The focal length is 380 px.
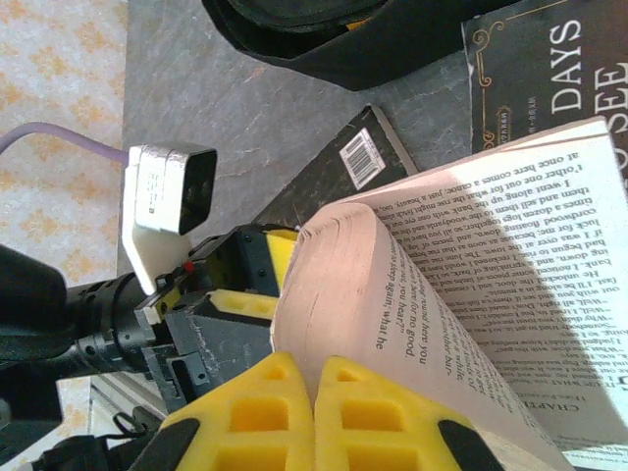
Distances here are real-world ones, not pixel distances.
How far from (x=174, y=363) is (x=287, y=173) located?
0.234 m

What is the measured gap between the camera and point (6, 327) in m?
0.174

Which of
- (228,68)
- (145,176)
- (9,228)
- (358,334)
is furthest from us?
(9,228)

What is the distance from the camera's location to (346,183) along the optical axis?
0.971 ft

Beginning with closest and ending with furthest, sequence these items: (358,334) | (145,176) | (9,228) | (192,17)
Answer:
(358,334) → (145,176) → (192,17) → (9,228)

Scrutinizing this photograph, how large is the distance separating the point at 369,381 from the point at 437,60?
0.245m

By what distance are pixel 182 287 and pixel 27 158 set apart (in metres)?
0.634

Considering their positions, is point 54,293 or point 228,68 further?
point 228,68

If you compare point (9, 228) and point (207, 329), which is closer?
point (207, 329)

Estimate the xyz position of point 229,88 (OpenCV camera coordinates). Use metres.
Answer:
(-0.102, -0.165, 0.439)

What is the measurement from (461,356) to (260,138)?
1.072 feet

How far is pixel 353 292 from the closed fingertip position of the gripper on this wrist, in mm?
30

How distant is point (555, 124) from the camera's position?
0.667 feet

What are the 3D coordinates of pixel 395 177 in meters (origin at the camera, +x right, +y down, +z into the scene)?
(0.054, -0.038, 0.265)

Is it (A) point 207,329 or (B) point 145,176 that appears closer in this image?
(A) point 207,329

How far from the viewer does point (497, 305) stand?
15.5 centimetres

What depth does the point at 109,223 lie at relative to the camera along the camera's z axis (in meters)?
0.736

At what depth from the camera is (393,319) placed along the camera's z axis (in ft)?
0.373

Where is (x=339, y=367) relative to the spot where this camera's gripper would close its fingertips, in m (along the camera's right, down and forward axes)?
(0.004, -0.006, -0.010)

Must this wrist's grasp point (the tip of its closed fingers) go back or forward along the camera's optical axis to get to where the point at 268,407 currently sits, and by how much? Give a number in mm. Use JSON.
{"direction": "back", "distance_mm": 22}

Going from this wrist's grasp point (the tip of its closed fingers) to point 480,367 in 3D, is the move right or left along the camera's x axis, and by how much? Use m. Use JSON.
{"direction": "right", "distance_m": 0.051}

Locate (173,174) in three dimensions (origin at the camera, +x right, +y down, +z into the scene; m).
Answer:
(-0.068, -0.027, 0.180)

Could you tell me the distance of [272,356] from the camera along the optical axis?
0.087 metres

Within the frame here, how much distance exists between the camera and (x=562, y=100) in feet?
0.659

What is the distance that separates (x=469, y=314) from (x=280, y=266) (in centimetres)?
12.6

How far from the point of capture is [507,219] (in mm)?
136

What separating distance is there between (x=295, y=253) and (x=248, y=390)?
7.3cm
